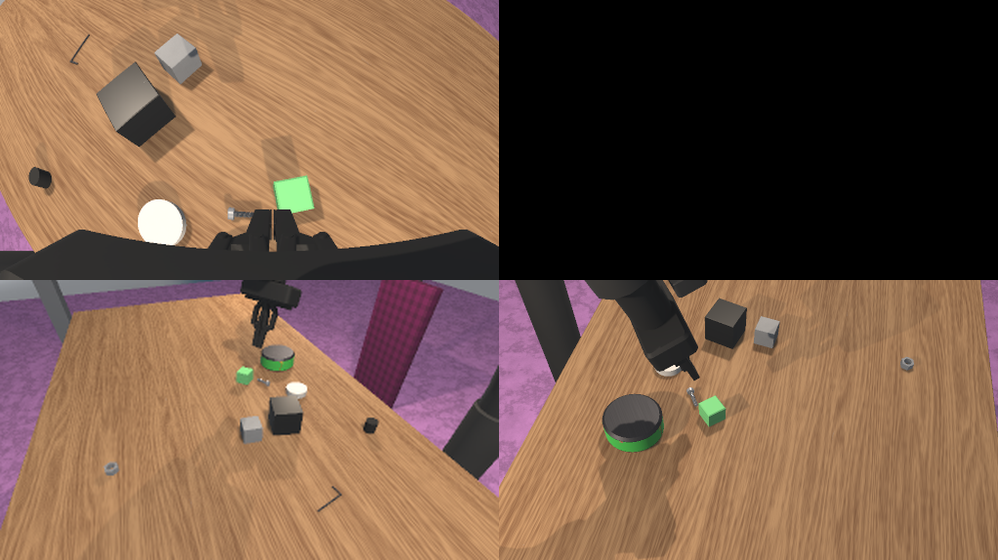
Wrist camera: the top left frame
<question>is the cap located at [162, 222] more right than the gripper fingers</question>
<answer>no</answer>
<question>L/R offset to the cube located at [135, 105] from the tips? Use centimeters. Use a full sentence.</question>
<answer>Laterally, the cube located at [135, 105] lies away from the gripper tips by 12.3 centimeters left.</answer>
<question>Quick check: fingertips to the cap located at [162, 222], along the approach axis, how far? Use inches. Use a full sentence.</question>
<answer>Depth-wise, along the approach, the cap located at [162, 222] lies in front of the fingers by 2.4 inches.</answer>
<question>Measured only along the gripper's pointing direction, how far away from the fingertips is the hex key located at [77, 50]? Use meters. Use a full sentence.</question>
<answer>The gripper's remaining advance to be level with the hex key located at [77, 50] is 0.140 meters.</answer>
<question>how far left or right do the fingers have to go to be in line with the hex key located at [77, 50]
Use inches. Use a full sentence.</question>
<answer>The side-to-side move that centers the gripper on the hex key located at [77, 50] is 11.1 inches left.</answer>
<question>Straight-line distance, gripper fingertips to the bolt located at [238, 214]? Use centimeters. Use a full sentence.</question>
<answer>The separation between the fingertips and the bolt located at [238, 214] measures 8.3 centimeters.</answer>
